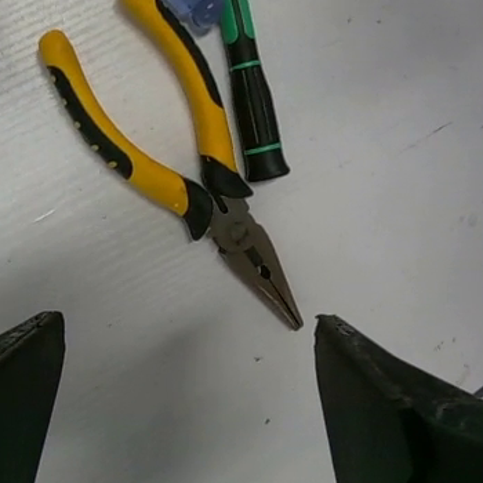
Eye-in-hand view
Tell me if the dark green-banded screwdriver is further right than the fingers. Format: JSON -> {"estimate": true}
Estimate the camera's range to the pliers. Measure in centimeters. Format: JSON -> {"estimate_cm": 23.0}
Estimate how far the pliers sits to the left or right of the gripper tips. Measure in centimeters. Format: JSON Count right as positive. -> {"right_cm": 0.8}
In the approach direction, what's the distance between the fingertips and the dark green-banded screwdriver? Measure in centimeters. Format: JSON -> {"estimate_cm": 11.5}
